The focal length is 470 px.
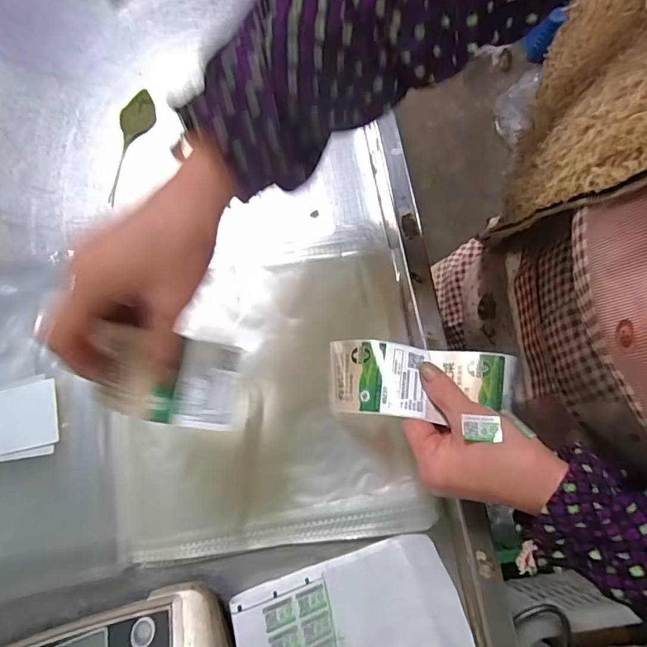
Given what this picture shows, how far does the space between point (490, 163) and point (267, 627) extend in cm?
133.0

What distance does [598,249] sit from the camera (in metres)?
0.25

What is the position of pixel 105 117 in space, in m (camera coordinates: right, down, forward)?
(-0.232, -0.218, 0.501)

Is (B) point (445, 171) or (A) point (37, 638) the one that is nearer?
(A) point (37, 638)

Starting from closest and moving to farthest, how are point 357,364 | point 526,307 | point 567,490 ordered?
1. point 567,490
2. point 357,364
3. point 526,307

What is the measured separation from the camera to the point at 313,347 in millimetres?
443

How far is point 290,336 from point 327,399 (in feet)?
0.22

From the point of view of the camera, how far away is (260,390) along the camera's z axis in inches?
16.95

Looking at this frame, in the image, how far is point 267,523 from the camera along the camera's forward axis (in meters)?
0.40

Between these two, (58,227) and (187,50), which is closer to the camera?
(58,227)

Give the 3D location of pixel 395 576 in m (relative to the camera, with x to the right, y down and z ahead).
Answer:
(0.060, 0.211, 0.394)

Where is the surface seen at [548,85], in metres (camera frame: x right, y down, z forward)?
(0.137, -0.144, 0.286)

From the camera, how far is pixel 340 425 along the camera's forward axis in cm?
42.4

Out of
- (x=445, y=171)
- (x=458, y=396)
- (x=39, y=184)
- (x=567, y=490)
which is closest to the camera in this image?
(x=567, y=490)

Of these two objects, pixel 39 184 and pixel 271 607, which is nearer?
pixel 271 607

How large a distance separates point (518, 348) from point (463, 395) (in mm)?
147

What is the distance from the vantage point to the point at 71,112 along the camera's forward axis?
1.637ft

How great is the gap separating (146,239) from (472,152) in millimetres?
1282

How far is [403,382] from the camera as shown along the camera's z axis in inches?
14.27

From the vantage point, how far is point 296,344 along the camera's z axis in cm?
44.2

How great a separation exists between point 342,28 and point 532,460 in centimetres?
27.9

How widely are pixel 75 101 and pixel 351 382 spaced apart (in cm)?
42.2

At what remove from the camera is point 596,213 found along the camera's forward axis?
25.4 cm
